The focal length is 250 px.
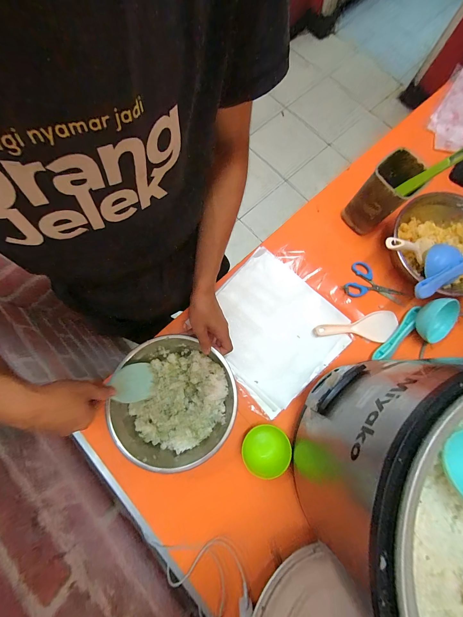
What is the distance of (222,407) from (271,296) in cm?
26.2

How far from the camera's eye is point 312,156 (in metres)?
1.508

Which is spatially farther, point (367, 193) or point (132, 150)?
point (367, 193)

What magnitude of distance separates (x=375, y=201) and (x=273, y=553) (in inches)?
27.75

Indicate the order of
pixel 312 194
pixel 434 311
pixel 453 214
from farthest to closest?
pixel 312 194, pixel 453 214, pixel 434 311

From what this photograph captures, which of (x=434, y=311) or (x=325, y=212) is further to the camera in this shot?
(x=325, y=212)

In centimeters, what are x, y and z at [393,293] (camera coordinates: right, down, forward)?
(37.8, -3.4, 57.6)

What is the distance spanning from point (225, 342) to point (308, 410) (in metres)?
0.190

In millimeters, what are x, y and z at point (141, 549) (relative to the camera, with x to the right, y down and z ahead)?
(-171, 461, 470)

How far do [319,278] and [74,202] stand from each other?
19.78 inches

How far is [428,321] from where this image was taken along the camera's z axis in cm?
51.6

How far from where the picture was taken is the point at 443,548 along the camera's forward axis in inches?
11.12

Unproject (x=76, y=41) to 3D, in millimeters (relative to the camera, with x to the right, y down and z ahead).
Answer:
(-158, -272, 251)

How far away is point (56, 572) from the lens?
1.083ft

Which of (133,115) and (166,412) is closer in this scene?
(133,115)

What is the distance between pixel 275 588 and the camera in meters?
0.419

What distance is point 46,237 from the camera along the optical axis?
8.92 inches

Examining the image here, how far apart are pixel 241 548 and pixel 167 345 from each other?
396 mm

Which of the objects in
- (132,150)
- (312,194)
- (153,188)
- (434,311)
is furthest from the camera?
(312,194)

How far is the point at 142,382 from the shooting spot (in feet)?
1.556

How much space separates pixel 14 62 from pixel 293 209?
1.419 m

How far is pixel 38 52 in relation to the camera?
244 millimetres

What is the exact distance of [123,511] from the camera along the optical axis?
48.8 cm
